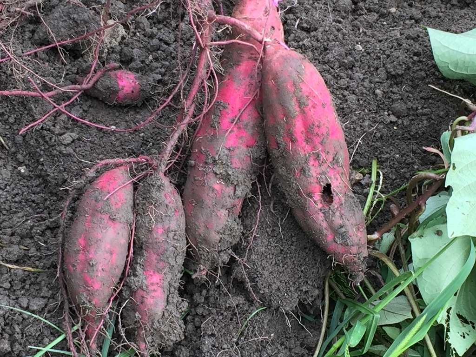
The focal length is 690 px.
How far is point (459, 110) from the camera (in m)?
0.616
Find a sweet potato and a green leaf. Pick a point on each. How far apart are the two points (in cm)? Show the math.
Sweet potato: pixel (311, 157), depth ≈ 56.9 cm
Green leaf: pixel (441, 264), depth ≈ 56.8 cm
Difference across the image ≈ 13.9 cm
Depth difference = 56.9 - 56.8 = 0.1 cm
Distance = √(difference across the image² + depth difference²) = √(13.9² + 0.1²) = 13.9 cm
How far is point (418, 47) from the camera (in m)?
0.640
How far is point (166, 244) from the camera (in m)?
0.560
